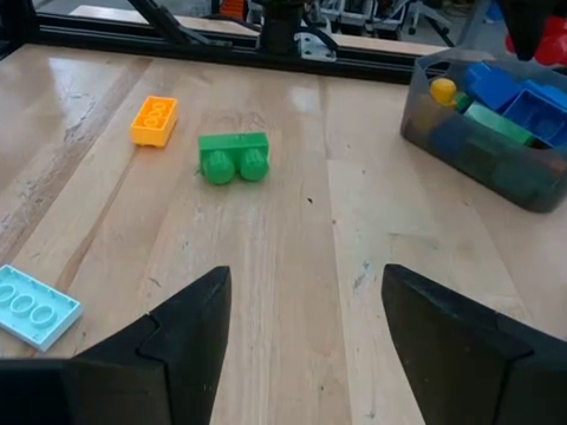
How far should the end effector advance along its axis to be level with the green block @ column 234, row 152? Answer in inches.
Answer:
Around 10 inches forward.
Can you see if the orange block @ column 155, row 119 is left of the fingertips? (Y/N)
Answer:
Y
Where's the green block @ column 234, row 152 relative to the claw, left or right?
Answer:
Left, judging by the image.
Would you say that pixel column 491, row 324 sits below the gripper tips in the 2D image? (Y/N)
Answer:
Y.
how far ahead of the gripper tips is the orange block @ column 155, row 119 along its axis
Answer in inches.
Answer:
About 12 inches, forward only.
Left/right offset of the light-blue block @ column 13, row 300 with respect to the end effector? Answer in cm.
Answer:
My estimate is 17 centimeters left.
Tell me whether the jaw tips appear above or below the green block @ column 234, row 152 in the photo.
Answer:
In the photo, the jaw tips are below the green block @ column 234, row 152.
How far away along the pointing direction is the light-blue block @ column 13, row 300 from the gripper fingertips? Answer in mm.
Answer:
105 millimeters along the approach axis.
